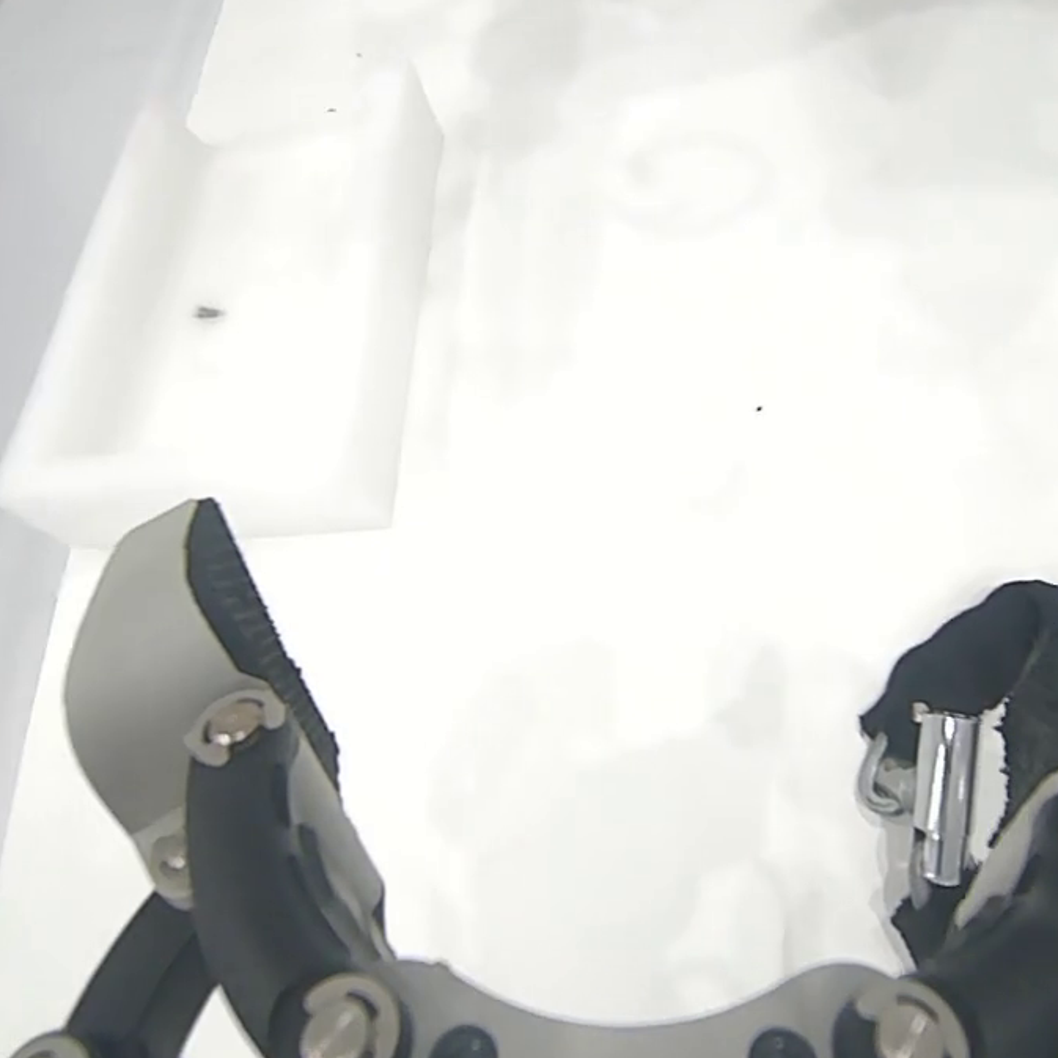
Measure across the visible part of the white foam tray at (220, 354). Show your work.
True size: about 16.3 cm
Edge pixels: (73, 278), (417, 328)
Size in pixels = sqrt((417 - 73)^2 + (328 - 278)^2) = 348 px
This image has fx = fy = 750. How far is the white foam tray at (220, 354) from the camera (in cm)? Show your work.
Distance from the camera = focal length * true size / size in pixels = 750 * 16.3 / 348 = 35.1 cm
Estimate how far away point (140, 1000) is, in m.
0.077
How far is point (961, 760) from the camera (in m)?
0.227
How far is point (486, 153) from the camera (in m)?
0.421
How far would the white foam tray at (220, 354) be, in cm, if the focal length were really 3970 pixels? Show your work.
Distance from the camera = focal length * true size / size in pixels = 3970 * 16.3 / 348 = 186.0 cm
